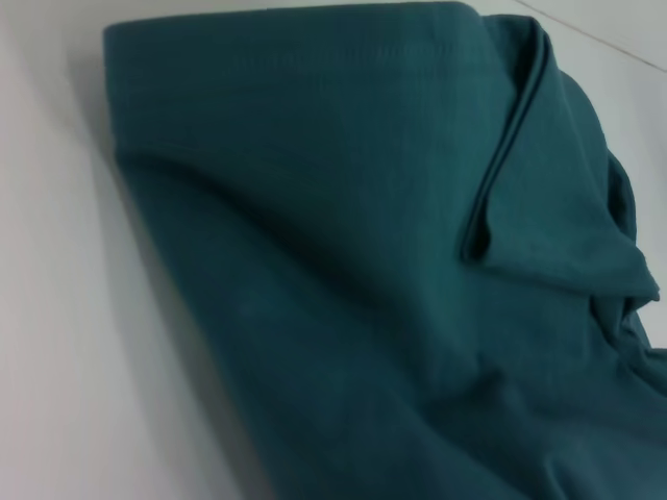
### I want the one farther from the camera, the spot at [452, 384] or the spot at [90, 386]. Reply in plain English.
The spot at [452, 384] is the farther one.

### Let me know the depth of the spot at [65, 360]. Measure in cm. Reply in plain English.
The depth is 17.9 cm.

### Would the spot at [96, 279] be farther from the viewpoint than the spot at [663, 250]?
no

### For this image, determine the depth of the spot at [662, 143]. Measure in cm. Reply in plain English.
52.7 cm, roughly.

### what is distance of the spot at [620, 72] to the camera
Measure in cm. Reply in plain English.
It's roughly 51.7 cm from the lens.

